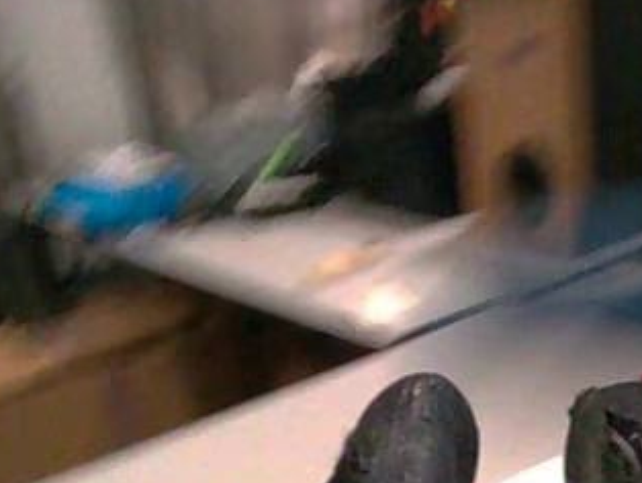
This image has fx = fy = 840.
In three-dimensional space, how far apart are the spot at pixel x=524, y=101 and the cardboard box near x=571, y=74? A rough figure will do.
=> about 0.07 metres
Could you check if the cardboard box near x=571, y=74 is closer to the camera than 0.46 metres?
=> no
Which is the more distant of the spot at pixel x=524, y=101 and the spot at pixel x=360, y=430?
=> the spot at pixel x=524, y=101
